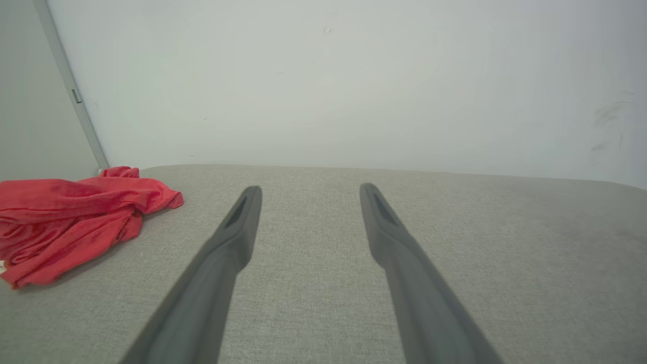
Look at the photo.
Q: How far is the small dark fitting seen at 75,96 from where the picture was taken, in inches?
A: From the lens, the small dark fitting seen at 75,96 is about 24 inches away.
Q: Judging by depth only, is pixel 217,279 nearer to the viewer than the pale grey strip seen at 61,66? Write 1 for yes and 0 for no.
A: 1
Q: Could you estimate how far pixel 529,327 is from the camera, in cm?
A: Pixel 529,327 lies at roughly 21 centimetres from the camera.
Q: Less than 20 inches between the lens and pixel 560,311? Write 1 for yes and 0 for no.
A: 1
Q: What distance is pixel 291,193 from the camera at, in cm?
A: Measured from the camera, pixel 291,193 is 40 centimetres away.
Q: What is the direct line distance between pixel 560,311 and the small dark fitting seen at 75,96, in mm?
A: The vector from pixel 560,311 to the small dark fitting seen at 75,96 has a length of 1026 millimetres.
